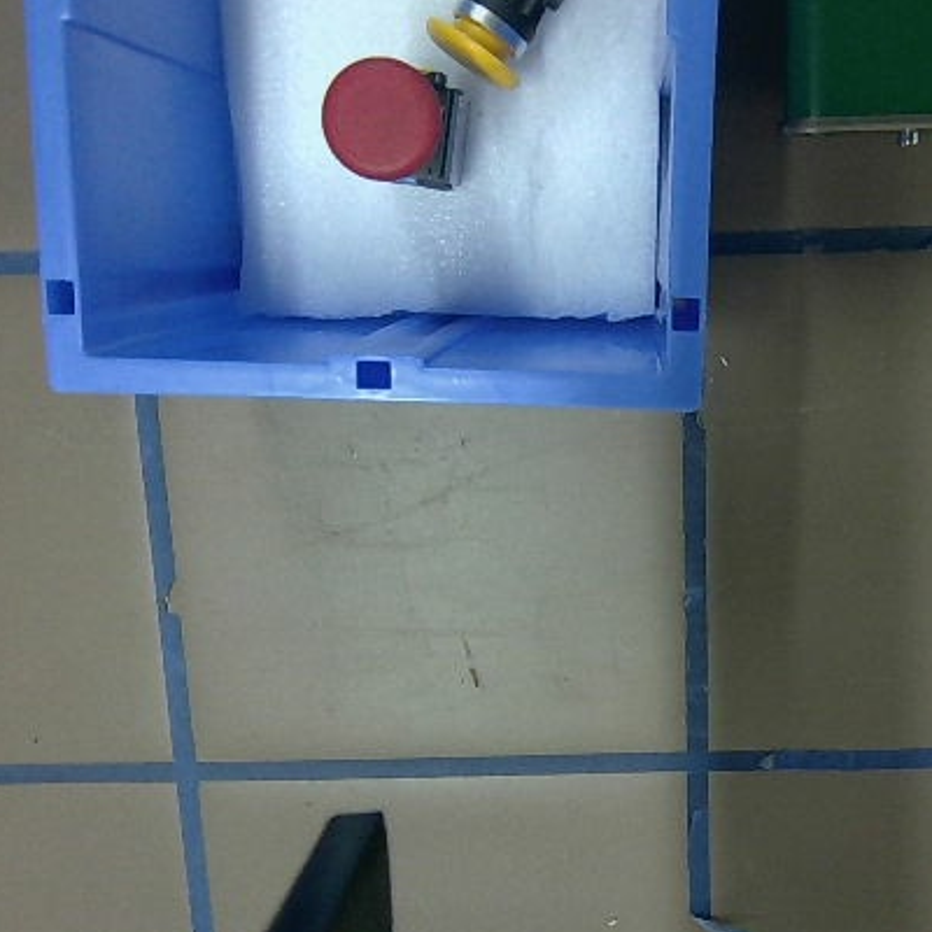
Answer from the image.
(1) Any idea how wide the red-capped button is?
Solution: 3.7 cm.
